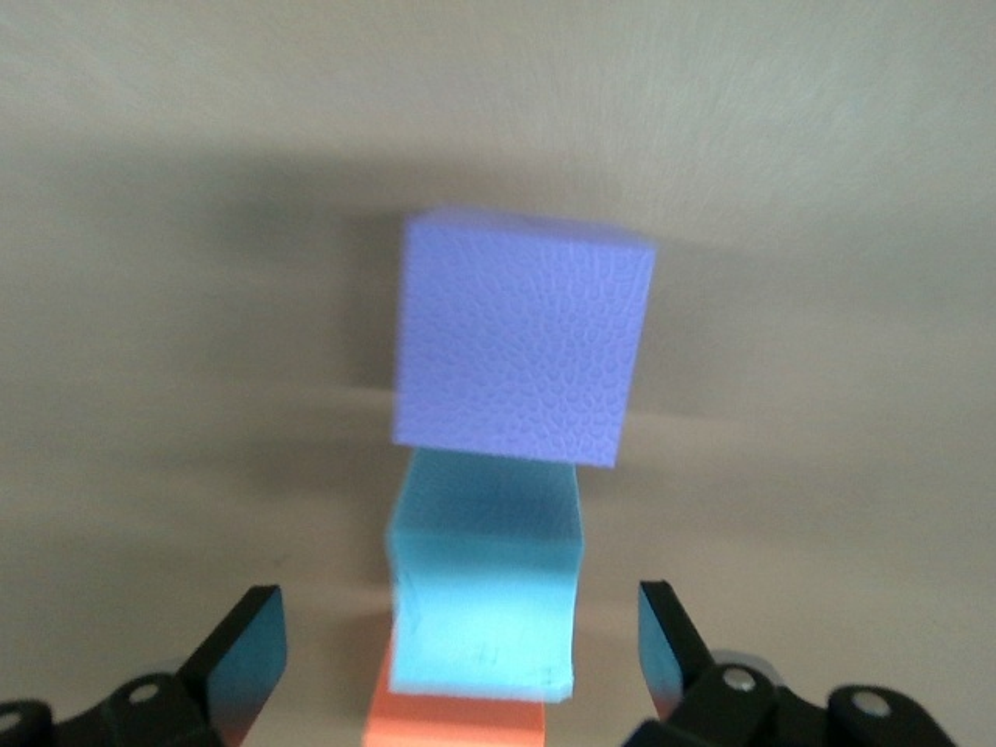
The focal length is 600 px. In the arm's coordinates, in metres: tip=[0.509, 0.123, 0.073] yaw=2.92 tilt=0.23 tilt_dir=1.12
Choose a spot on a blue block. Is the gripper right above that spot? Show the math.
Blue block: pixel (483, 585)
Going straight down, the gripper lands at: (466, 566)
Offset right in the image ~ 0.005 m
Offset up in the image ~ -0.007 m
Image right, in the arm's axes = (cos(yaw), sin(yaw)) = (cos(2.92), sin(2.92)) = (-0.976, 0.220)
Image up, in the arm's axes = (-sin(yaw), cos(yaw)) = (-0.220, -0.976)
Move = offset right * image right + offset up * image up = 0.005 * (-0.976, 0.220) + (-0.007) * (-0.220, -0.976) = (-0.003, 0.008) m
Target = tip + move = (0.509, 0.123) + (-0.003, 0.008) = (0.506, 0.131) m
Length of the move = sqrt((-0.003)**2 + 0.008**2) = 0.009 m
Lined up (within 0.02 m)? 0.009 < 0.02, so yes
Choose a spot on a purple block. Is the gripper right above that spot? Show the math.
Purple block: pixel (522, 343)
Going straight down, the gripper lands at: (466, 566)
Offset right in the image ~ 0.016 m
Offset up in the image ~ 0.067 m
Image right, in the arm's axes = (cos(yaw), sin(yaw)) = (cos(2.92), sin(2.92)) = (-0.976, 0.220)
Image up, in the arm's axes = (-sin(yaw), cos(yaw)) = (-0.220, -0.976)
Move = offset right * image right + offset up * image up = 0.016 * (-0.976, 0.220) + 0.067 * (-0.220, -0.976) = (-0.030, -0.062) m
Target = tip + move = (0.509, 0.123) + (-0.030, -0.062) = (0.479, 0.061) m
Length of the move = sqrt((-0.030)**2 + (-0.062)**2) = 0.069 m
Lined up (within 0.02 m)? 0.069 >= 0.02, so no
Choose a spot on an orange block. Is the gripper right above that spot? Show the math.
Orange block: pixel (461, 719)
Going straight down, the gripper lands at: (466, 566)
Offset right in the image ~ -0.005 m
Offset up in the image ~ -0.074 m
Image right, in the arm's axes = (cos(yaw), sin(yaw)) = (cos(2.92), sin(2.92)) = (-0.976, 0.220)
Image up, in the arm's axes = (-sin(yaw), cos(yaw)) = (-0.220, -0.976)
Move = offset right * image right + offset up * image up = -0.005 * (-0.976, 0.220) + (-0.074) * (-0.220, -0.976) = (0.021, 0.071) m
Target = tip + move = (0.509, 0.123) + (0.021, 0.071) = (0.530, 0.194) m
Length of the move = sqrt(0.021**2 + 0.071**2) = 0.074 m
Lined up (within 0.02 m)? 0.074 >= 0.02, so no
